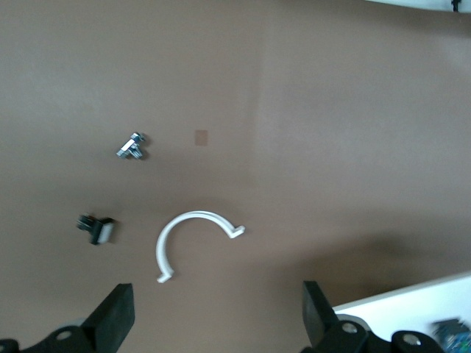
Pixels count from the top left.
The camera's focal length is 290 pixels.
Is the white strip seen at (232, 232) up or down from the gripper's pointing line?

down

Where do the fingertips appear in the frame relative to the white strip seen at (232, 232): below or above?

below

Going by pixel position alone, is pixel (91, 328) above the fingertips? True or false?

false

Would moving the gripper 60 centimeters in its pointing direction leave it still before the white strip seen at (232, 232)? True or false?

false

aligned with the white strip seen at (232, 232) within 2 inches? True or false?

false

